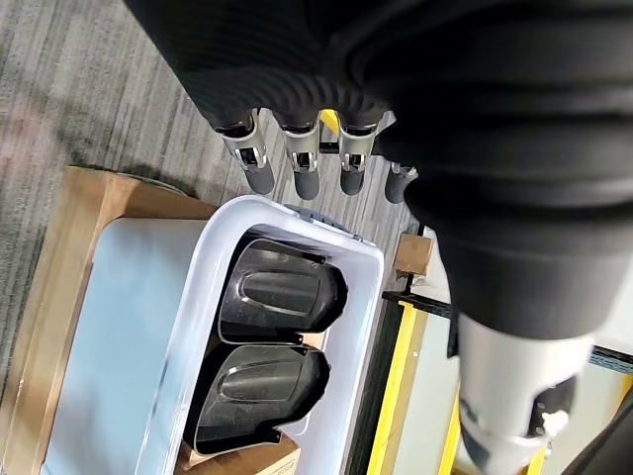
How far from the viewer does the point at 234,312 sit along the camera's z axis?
1.261 ft

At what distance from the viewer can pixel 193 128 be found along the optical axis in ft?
2.30

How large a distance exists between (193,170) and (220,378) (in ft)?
1.69

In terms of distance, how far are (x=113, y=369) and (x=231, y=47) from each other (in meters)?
0.41

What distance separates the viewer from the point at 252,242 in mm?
358

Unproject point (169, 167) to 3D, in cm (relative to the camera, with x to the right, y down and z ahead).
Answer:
(-33.2, -18.9, 66.9)

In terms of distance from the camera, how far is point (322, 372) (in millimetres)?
537

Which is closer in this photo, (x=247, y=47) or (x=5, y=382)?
(x=247, y=47)

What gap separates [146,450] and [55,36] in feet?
2.08

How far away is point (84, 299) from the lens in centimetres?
43.4

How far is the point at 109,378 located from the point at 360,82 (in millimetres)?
432

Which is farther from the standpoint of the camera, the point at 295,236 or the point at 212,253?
the point at 295,236

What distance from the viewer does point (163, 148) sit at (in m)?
0.65

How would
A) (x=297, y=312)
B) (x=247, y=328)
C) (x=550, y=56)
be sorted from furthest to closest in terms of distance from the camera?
1. (x=297, y=312)
2. (x=247, y=328)
3. (x=550, y=56)

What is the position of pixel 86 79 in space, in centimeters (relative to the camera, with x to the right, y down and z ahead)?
(-41.0, -30.4, 53.4)

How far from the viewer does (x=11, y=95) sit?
460mm

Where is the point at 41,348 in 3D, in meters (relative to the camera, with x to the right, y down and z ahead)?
(-0.419, 0.139, 0.457)

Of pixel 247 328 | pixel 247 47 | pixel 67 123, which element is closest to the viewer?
pixel 247 47

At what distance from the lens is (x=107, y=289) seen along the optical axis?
0.40 meters

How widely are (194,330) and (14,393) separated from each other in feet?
1.55

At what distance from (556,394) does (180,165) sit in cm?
76.0

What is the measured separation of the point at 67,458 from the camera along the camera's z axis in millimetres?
385
